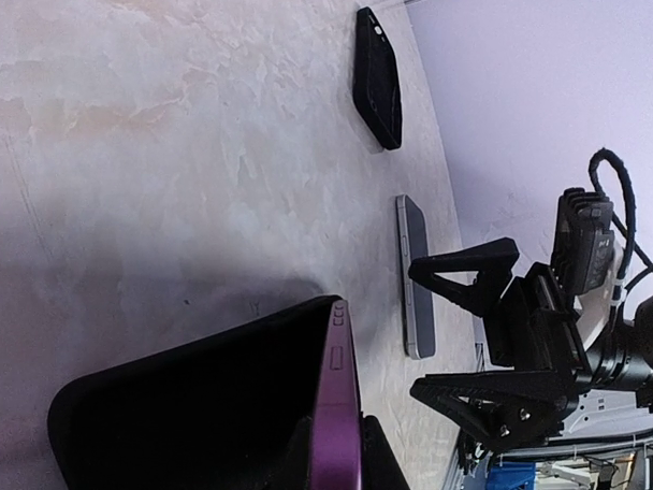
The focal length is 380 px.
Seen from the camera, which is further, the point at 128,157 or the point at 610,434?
the point at 610,434

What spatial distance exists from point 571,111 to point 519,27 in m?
0.19

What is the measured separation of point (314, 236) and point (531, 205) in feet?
1.93

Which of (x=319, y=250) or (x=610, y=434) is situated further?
(x=610, y=434)

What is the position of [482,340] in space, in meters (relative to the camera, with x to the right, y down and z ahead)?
(0.334, 0.204, 0.749)

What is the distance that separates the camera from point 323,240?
20.9cm

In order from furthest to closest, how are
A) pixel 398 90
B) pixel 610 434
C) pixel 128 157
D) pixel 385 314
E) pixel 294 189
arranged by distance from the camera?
1. pixel 610 434
2. pixel 398 90
3. pixel 385 314
4. pixel 294 189
5. pixel 128 157

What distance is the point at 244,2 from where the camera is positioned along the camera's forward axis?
6.67 inches

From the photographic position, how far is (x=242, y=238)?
152 millimetres

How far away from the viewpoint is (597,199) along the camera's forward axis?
0.512ft

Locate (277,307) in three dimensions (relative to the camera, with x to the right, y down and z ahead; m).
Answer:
(-0.021, 0.028, 0.165)

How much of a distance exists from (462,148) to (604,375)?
21.99 inches

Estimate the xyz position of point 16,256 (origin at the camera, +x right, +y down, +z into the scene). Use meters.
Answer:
(-0.077, 0.003, 0.073)

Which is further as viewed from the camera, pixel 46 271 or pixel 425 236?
pixel 425 236

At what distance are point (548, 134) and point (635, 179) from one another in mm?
193

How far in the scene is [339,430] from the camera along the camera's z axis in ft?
0.23

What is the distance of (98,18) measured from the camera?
0.313 ft

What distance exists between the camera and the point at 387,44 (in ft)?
1.22

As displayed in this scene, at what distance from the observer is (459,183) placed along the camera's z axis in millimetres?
694

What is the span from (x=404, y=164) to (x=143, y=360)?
329 mm

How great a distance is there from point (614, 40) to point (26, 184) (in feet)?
2.72

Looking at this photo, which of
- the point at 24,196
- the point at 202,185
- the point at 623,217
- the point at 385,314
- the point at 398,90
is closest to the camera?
the point at 24,196

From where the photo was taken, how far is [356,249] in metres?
0.24
